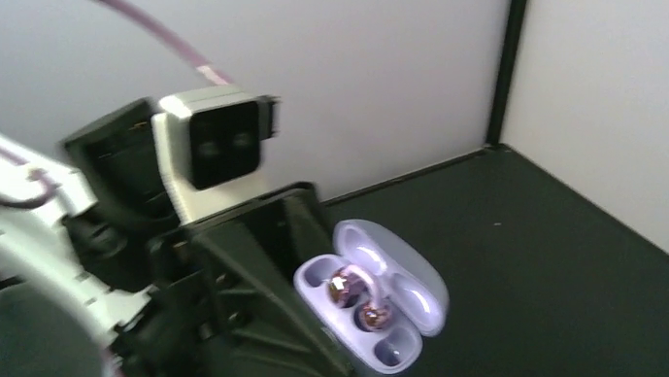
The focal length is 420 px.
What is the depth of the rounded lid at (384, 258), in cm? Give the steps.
Actual span ~ 5.9 cm
Endpoints: (345, 220), (445, 317)
Span in pixels = sqrt((445 - 345)**2 + (317 - 220)**2) = 139 px
Distance from the camera = focal length * actual span / span in pixels = 420 * 5.9 / 139 = 17.8 cm
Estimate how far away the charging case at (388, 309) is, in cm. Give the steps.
Actual span ~ 6.2 cm
Endpoints: (334, 237), (420, 352)
Span in pixels = sqrt((420 - 334)**2 + (352 - 237)**2) = 144 px
Distance from the camera = focal length * actual span / span in pixels = 420 * 6.2 / 144 = 18.1 cm
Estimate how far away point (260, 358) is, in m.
0.201
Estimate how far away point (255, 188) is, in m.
0.229
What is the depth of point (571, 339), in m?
0.569
